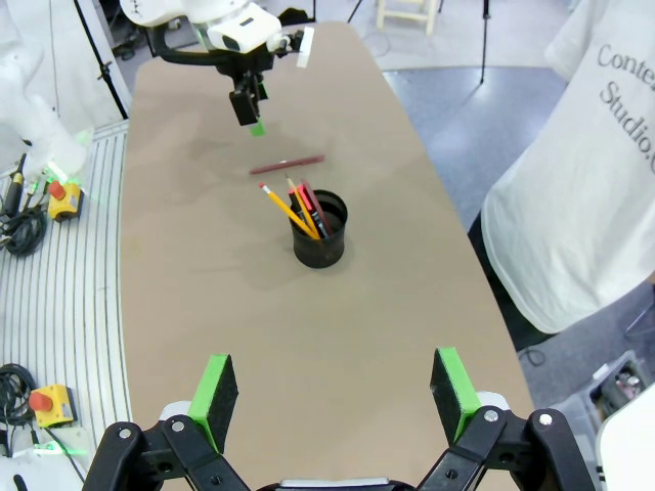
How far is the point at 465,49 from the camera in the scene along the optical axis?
2422 mm

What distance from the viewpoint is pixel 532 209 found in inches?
22.63

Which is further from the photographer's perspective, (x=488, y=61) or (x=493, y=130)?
(x=488, y=61)

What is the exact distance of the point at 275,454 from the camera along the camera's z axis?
0.462 meters

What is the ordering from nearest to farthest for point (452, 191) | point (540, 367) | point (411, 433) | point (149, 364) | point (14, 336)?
point (411, 433) → point (149, 364) → point (14, 336) → point (540, 367) → point (452, 191)

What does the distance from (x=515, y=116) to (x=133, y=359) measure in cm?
245.2

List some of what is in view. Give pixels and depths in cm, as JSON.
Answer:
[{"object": "pen holder", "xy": [321, 243], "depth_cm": 51.5}, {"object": "yellow pencil", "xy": [292, 215], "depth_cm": 50.2}]

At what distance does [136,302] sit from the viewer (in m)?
0.557

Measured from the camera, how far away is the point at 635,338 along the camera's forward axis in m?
1.436

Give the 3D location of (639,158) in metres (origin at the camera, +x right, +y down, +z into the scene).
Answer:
(0.399, -0.122, 0.345)

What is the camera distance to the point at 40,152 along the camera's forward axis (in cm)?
71.7

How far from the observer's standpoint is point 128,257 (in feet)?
1.948

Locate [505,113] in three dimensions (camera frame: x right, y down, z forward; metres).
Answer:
(1.148, -0.912, 2.114)

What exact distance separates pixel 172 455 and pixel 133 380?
1.665 feet

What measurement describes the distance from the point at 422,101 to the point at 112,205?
75.26 inches

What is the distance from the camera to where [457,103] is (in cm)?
213.0

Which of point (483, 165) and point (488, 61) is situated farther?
point (488, 61)

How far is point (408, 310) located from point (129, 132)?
2.283ft
